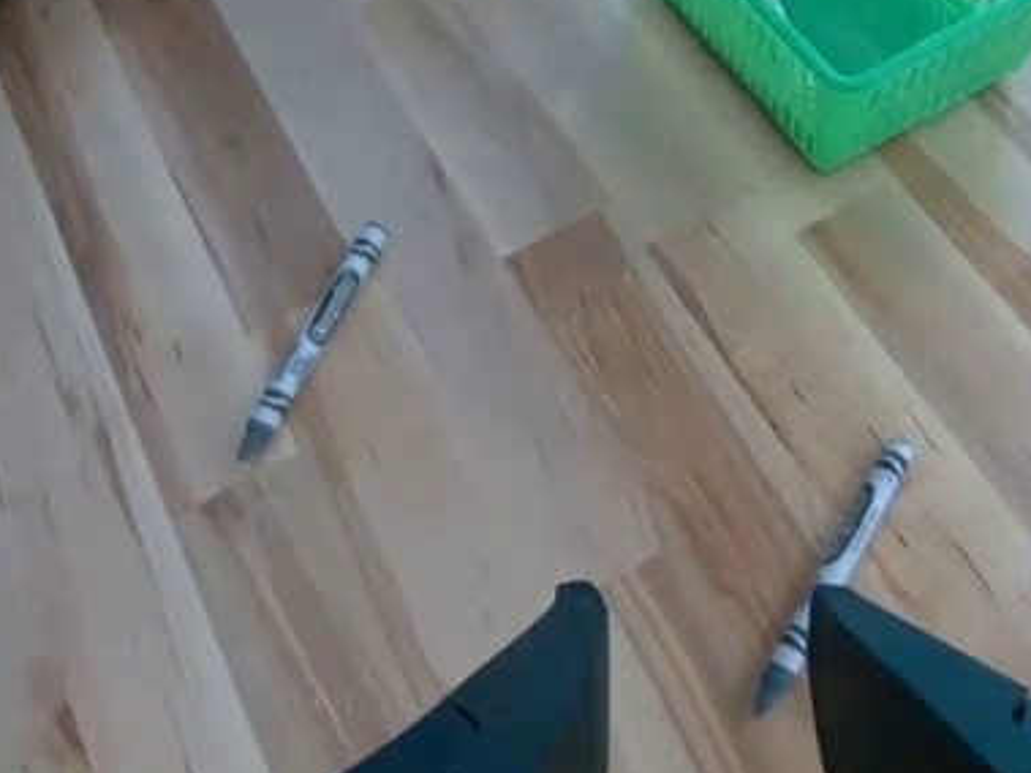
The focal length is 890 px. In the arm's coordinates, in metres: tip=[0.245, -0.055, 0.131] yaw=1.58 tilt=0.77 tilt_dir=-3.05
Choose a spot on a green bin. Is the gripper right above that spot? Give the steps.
Green bin: pixel (852, 88)
Going straight down, the gripper lands at: (714, 748)
Gap right in the image ≈ 0.045 m
Gap up in the image ≈ 0.178 m
Image right, in the arm's axes = (cos(yaw), sin(yaw)) = (cos(1.58), sin(1.58)) = (-0.009, 1.000)
Image up, in the arm's axes = (-sin(yaw), cos(yaw)) = (-1.000, -0.009)
Move = gap right × image right + gap up × image up = 0.045 × (-0.009, 1.000) + 0.178 × (-1.000, -0.009) = (-0.178, 0.043) m
New position = tip + move = (0.245, -0.055) + (-0.178, 0.043) = (0.067, -0.012) m
Distance to move = √((-0.178)² + 0.043²) = 0.183 m
Lined up (within 0.02 m)? 0.183 ≥ 0.02, so no
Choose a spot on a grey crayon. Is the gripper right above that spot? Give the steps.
Grey crayon: pixel (363, 254)
Going straight down, the gripper lands at: (714, 748)
Gap right in the image ≈ -0.116 m
Gap up in the image ≈ 0.161 m
Image right, in the arm's axes = (cos(yaw), sin(yaw)) = (cos(1.58), sin(1.58)) = (-0.009, 1.000)
Image up, in the arm's axes = (-sin(yaw), cos(yaw)) = (-1.000, -0.009)
Move = gap right × image right + gap up × image up = -0.116 × (-0.009, 1.000) + 0.161 × (-1.000, -0.009) = (-0.160, -0.117) m
New position = tip + move = (0.245, -0.055) + (-0.160, -0.117) = (0.085, -0.172) m
Distance to move = √((-0.160)² + (-0.117)²) = 0.198 m
Lined up (within 0.02 m)? 0.198 ≥ 0.02, so no
